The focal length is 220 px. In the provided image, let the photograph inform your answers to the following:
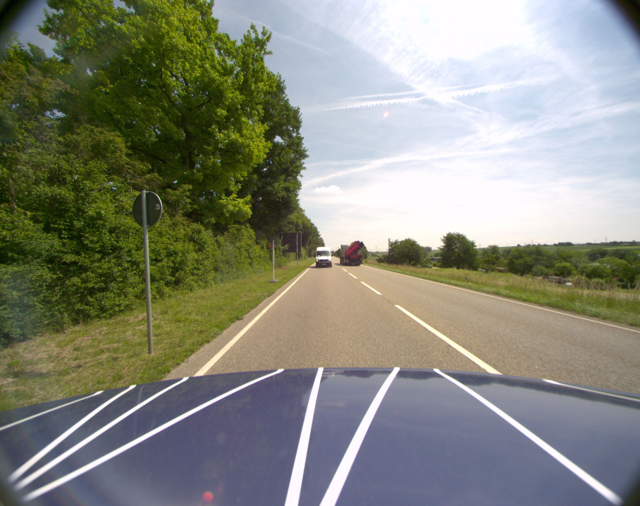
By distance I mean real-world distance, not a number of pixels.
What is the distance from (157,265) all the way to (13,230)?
389cm

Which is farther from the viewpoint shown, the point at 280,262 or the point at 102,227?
the point at 280,262

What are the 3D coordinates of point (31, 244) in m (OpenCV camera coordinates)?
(-5.07, -0.18, 3.93)

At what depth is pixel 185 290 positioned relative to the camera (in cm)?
857

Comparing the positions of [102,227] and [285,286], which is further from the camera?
[285,286]

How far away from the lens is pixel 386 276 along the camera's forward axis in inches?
689

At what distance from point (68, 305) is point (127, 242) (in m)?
1.91

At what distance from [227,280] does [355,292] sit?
22.6 ft

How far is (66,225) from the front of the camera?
5.01 m

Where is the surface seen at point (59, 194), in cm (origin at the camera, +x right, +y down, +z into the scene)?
(-657, -152, 563)

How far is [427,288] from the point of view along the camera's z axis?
1085 cm

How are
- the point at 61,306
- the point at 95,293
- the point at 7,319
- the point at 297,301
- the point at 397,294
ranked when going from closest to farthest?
the point at 7,319 → the point at 61,306 → the point at 95,293 → the point at 297,301 → the point at 397,294

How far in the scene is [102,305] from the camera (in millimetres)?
5221

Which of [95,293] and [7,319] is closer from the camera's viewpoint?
[7,319]

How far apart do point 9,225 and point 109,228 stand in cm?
146

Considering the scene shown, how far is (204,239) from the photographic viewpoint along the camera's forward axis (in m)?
9.92

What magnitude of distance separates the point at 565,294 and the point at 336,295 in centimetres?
872

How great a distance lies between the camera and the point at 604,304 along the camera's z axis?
7431 millimetres

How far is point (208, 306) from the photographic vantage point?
7.25 meters

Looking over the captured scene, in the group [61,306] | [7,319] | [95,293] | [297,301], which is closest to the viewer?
[7,319]

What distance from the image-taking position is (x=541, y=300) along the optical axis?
857 centimetres

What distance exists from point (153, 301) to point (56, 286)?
8.44ft

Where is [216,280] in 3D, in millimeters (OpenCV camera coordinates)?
(-5179, 1226, 11091)
